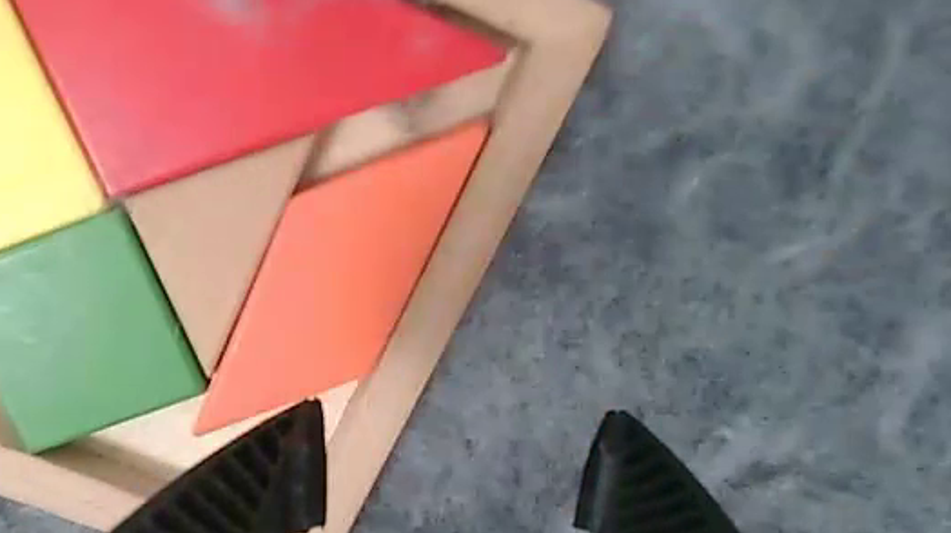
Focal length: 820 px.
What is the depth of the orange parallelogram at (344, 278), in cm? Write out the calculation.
Physical span ≈ 2.6 cm
Endpoints: (269, 244), (406, 307)
Span in the image = √((406 - 269)² + (307 - 244)²) = 151 px
Distance = focal length × physical span / span in the image = 820 × 2.6 / 151 = 14.1 cm
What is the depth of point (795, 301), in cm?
15.1
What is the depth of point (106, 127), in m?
0.130
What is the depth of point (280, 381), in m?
0.146
